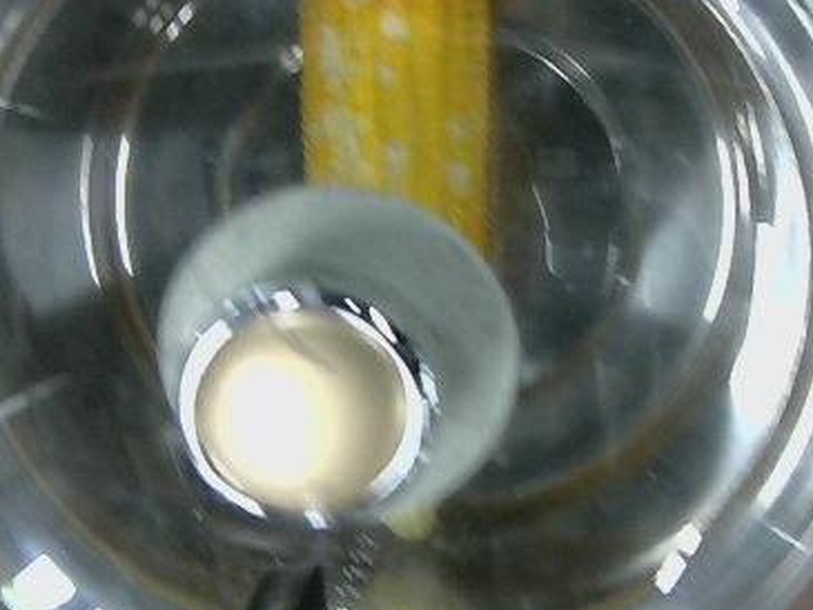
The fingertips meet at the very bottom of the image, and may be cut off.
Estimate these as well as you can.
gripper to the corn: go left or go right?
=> left
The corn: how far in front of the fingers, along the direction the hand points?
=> 11 centimeters
